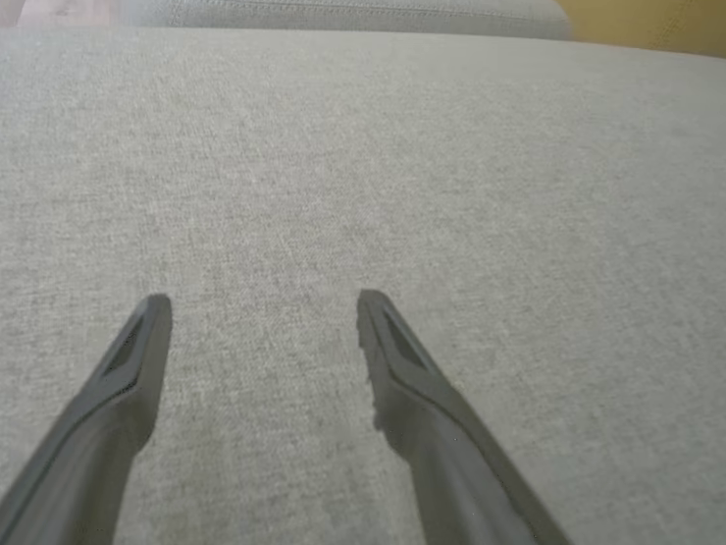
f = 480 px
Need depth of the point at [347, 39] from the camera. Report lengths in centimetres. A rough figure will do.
30 cm

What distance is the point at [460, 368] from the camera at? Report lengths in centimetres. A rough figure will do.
14 cm

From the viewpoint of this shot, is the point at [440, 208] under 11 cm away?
no

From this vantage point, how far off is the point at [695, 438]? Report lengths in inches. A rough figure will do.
6 in

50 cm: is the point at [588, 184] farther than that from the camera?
no

